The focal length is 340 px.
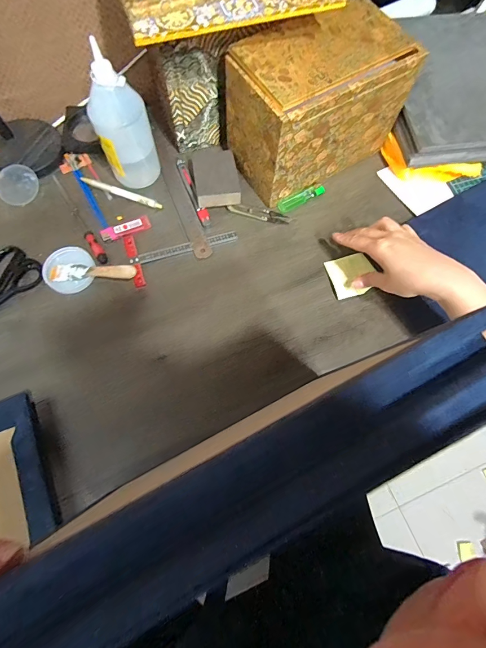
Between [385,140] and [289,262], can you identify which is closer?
[289,262]

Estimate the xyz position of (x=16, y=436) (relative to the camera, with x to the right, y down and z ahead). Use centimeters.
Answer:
(-26.7, 13.3, 39.6)

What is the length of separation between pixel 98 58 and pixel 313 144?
28.7 cm

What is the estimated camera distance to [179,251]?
51.8 cm

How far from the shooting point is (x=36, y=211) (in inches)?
21.25

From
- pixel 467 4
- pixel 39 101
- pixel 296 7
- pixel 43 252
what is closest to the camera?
pixel 296 7

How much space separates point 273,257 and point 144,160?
252mm

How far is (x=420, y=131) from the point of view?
51.3 centimetres

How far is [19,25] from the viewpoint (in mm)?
477

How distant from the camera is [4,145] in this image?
0.542 meters

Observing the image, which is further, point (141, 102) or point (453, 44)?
point (453, 44)

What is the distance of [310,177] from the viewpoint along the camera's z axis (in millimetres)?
539

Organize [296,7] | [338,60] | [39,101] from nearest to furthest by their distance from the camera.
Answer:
1. [296,7]
2. [338,60]
3. [39,101]

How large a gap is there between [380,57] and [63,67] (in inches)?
18.87

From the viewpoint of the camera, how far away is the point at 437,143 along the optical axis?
503 millimetres

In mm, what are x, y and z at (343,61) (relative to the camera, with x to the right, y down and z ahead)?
(128, -334, 428)

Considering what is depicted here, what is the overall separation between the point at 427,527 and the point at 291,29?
129.1cm

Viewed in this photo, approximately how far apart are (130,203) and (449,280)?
0.467 m

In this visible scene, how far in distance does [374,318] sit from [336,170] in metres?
0.263

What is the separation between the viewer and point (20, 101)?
55.0 cm

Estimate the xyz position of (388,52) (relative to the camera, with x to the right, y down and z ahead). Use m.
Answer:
(0.192, -0.358, 0.443)

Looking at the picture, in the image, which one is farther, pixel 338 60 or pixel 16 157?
pixel 16 157

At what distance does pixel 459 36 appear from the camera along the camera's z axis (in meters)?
0.575
